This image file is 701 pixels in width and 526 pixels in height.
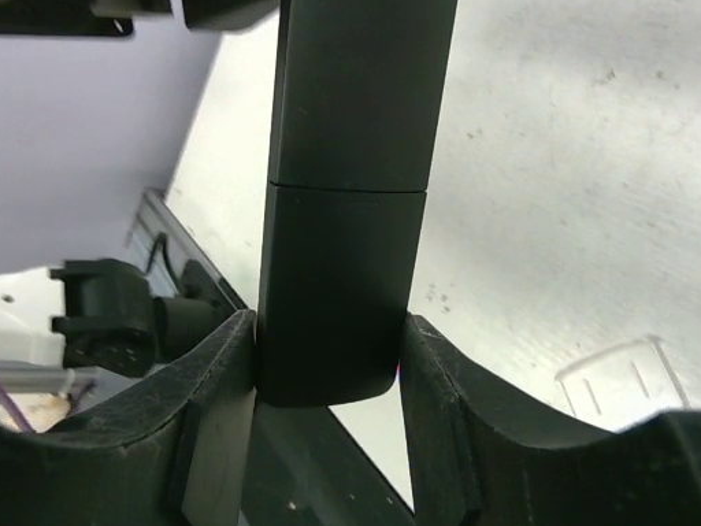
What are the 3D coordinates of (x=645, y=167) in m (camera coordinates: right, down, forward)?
(0.139, -0.045, 0.255)

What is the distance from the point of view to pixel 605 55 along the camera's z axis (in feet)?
0.910

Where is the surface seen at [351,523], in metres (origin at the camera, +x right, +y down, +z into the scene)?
(0.000, 0.173, 0.357)

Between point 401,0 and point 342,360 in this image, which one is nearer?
point 401,0

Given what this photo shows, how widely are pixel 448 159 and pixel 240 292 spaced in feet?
0.825

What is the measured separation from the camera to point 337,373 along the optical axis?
13.5 cm

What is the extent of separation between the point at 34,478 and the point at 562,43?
0.323m

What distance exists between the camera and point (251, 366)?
0.134m

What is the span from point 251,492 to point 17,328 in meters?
0.222

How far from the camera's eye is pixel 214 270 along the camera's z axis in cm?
55.0

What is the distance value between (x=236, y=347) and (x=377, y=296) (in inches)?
1.40

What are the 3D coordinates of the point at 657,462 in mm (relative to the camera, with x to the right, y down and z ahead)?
(22, 14, 39)

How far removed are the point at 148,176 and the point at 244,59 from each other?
234 millimetres

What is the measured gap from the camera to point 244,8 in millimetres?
156

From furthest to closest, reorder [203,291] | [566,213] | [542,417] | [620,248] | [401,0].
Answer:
[203,291], [566,213], [620,248], [401,0], [542,417]

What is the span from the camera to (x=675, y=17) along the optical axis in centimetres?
25.5

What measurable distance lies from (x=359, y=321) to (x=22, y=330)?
1.161 feet

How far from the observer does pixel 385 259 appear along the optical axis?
127 mm

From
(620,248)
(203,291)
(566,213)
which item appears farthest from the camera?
(203,291)

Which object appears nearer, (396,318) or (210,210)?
(396,318)

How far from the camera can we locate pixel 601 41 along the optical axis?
0.918 feet

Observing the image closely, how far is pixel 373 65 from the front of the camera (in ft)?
0.366

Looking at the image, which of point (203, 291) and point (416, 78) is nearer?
point (416, 78)
